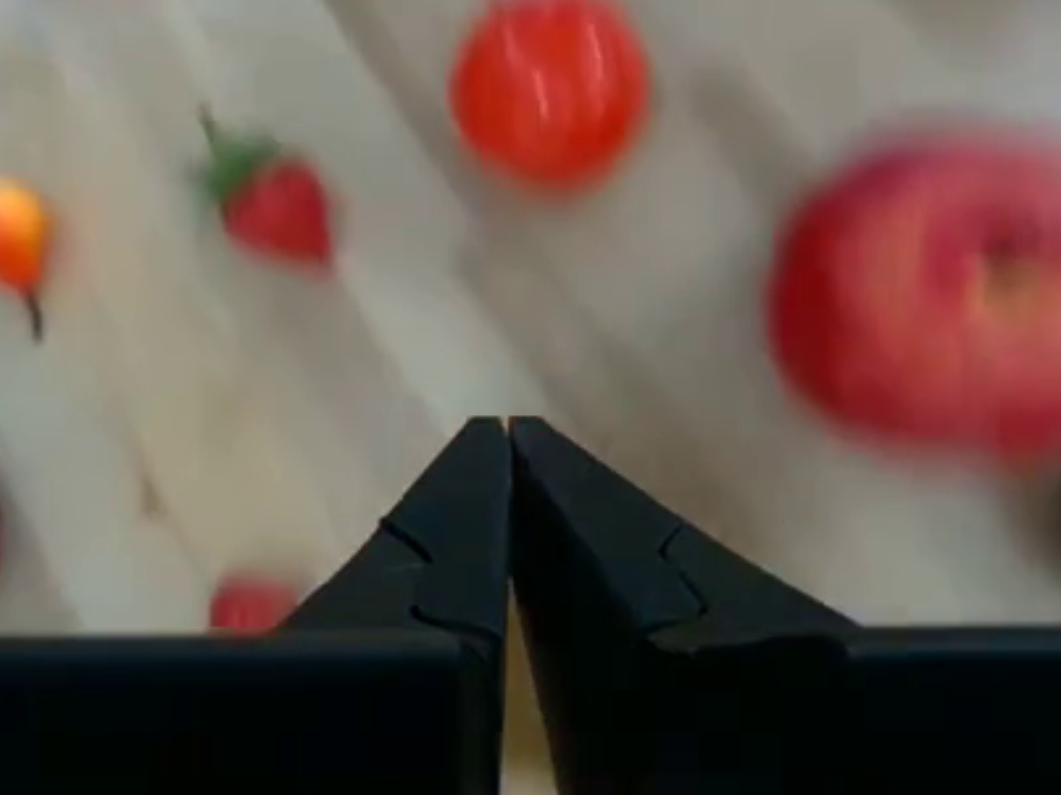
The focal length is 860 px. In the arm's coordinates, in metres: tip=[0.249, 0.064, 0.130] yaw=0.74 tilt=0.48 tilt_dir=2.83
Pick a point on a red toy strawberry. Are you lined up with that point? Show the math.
Red toy strawberry: at (261, 177)
Where the gripper would land: (601, 407)
Error right in the picture: about -0.094 m
Error up in the picture: about 0.065 m
Picture right, in the arm's axes = (cos(yaw), sin(yaw)) = (cos(0.74), sin(0.74)) = (0.738, 0.674)
Picture up, in the arm's axes = (-sin(yaw), cos(yaw)) = (-0.674, 0.738)
Move = error right * picture right + error up * picture up = -0.094 * (0.738, 0.674) + 0.065 * (-0.674, 0.738) = (-0.113, -0.015) m
Target = tip + move = (0.249, 0.064) + (-0.113, -0.015) = (0.136, 0.049) m
Length of the move = sqrt((-0.113)^2 + (-0.015)^2) = 0.114 m
Lined up (within 0.02 m)? 0.114 >= 0.02, so no
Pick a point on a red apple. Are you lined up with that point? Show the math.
Red apple: at (962, 309)
Where the gripper would land: (601, 407)
Error right in the picture: about 0.075 m
Error up in the picture: about 0.023 m
Picture right, in the arm's axes = (cos(yaw), sin(yaw)) = (cos(0.74), sin(0.74)) = (0.738, 0.674)
Picture up, in the arm's axes = (-sin(yaw), cos(yaw)) = (-0.674, 0.738)
Move = error right * picture right + error up * picture up = 0.075 * (0.738, 0.674) + 0.023 * (-0.674, 0.738) = (0.040, 0.068) m
Target = tip + move = (0.249, 0.064) + (0.040, 0.068) = (0.289, 0.132) m
Length of the move = sqrt(0.040^2 + 0.068^2) = 0.079 m
Lined up (within 0.02 m)? 0.079 >= 0.02, so no
